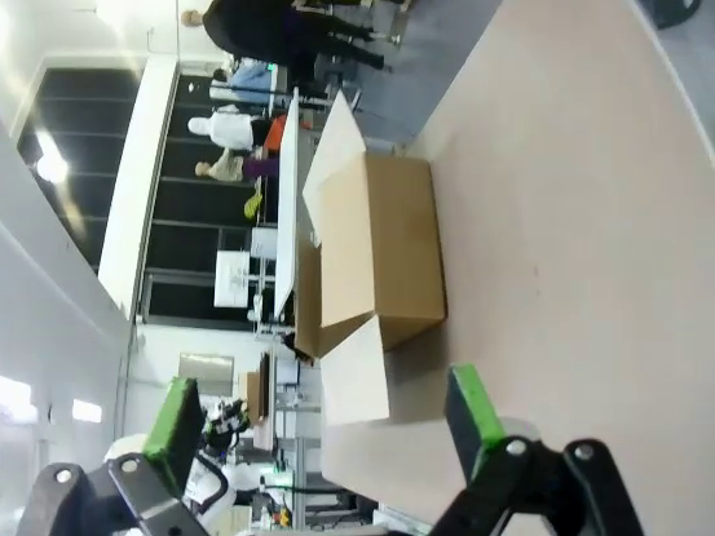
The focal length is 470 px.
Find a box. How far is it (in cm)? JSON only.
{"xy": [374, 283], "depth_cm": 58.5}
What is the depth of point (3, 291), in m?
2.54
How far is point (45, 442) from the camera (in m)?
2.98
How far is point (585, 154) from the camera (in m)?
0.35
